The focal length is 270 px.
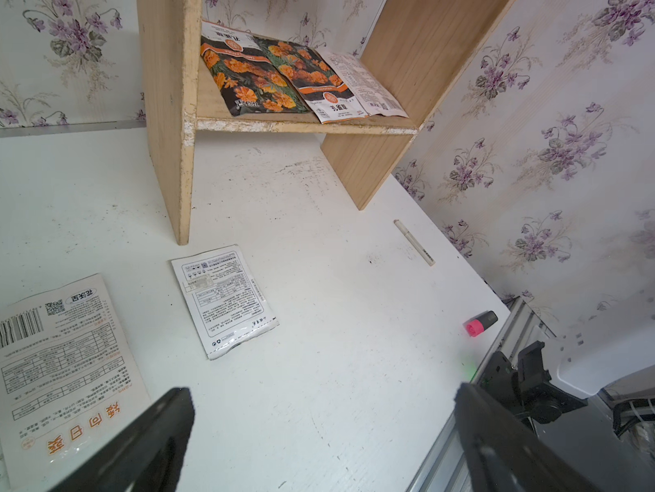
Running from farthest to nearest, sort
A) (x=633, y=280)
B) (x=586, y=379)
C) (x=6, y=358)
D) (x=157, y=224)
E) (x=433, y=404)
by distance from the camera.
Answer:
1. (x=633, y=280)
2. (x=433, y=404)
3. (x=157, y=224)
4. (x=586, y=379)
5. (x=6, y=358)

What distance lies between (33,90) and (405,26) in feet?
1.974

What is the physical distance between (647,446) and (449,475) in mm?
553

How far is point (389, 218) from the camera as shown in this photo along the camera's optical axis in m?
0.678

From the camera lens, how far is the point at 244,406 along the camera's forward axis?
0.350m

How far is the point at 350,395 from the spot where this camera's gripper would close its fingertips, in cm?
35.6

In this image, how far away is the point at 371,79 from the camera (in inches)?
19.95

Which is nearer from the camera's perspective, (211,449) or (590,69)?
(211,449)

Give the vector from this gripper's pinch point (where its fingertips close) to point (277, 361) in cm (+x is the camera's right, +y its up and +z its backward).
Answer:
(-7.1, -10.4, -29.9)

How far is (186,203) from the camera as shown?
1.165 feet

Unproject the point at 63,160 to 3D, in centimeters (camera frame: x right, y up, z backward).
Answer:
(-40.4, 12.3, -41.6)

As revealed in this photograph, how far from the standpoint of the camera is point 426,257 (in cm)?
65.2

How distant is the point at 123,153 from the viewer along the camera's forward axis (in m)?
0.466

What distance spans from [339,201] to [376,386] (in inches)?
14.31

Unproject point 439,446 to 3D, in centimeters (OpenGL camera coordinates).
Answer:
(17.2, -28.8, -42.9)

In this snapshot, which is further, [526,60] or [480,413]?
[526,60]

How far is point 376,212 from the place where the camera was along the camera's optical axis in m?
0.670

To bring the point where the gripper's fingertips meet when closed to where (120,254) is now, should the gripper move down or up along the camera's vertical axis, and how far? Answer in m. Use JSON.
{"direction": "up", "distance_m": 0.039}

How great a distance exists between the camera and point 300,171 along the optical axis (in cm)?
63.2

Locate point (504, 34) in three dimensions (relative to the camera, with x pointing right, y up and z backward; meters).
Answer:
(0.393, 0.439, -0.609)

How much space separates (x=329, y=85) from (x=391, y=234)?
0.338 m

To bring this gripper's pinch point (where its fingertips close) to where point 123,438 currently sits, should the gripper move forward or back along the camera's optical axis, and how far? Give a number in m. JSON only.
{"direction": "back", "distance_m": 0.027}

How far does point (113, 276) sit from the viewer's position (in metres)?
0.364

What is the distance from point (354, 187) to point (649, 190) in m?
0.571

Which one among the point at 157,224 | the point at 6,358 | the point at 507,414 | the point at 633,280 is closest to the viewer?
the point at 507,414

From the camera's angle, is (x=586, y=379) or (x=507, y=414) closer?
(x=507, y=414)

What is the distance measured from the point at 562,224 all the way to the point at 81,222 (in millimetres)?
924
